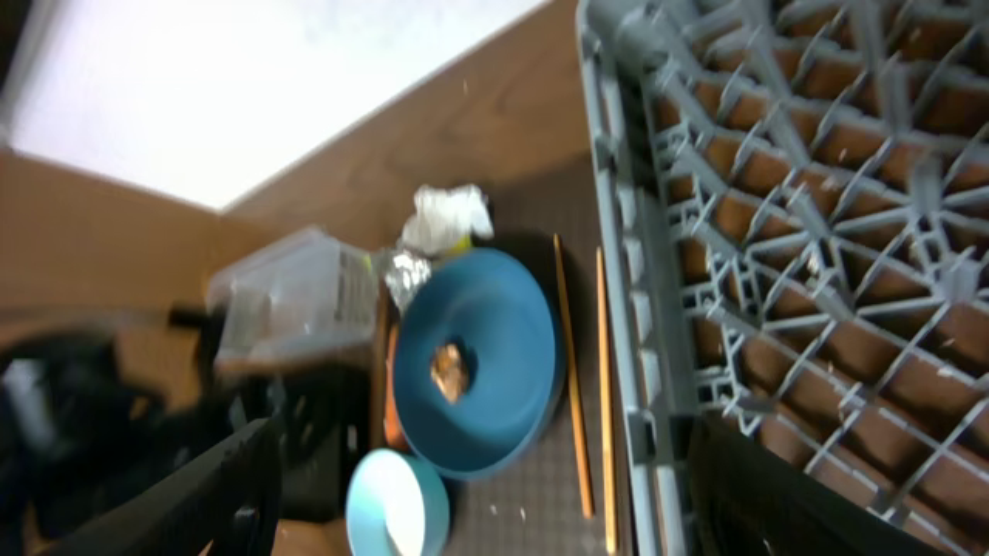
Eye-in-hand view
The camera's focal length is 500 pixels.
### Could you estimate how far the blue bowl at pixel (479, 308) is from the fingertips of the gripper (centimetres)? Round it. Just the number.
42

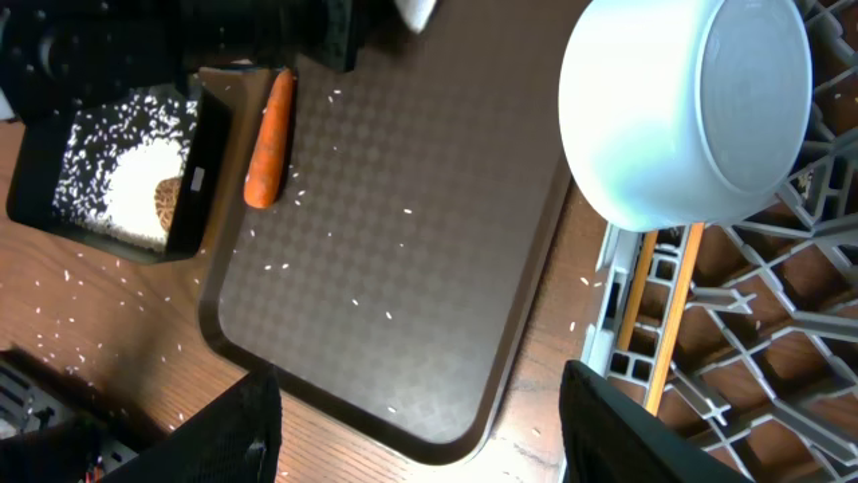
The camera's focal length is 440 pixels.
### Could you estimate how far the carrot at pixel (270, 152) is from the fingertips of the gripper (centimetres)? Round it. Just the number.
35

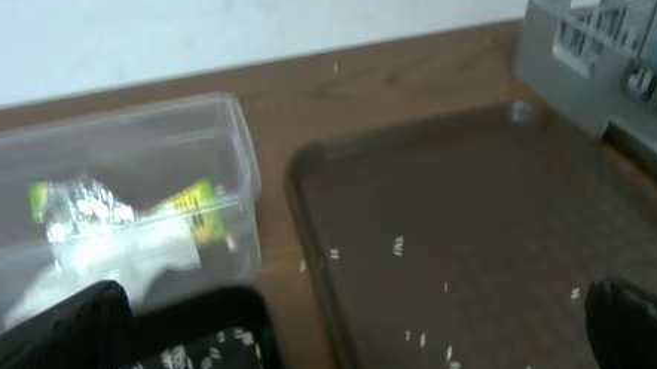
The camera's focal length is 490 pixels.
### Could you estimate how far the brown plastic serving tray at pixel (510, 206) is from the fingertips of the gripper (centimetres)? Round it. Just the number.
36

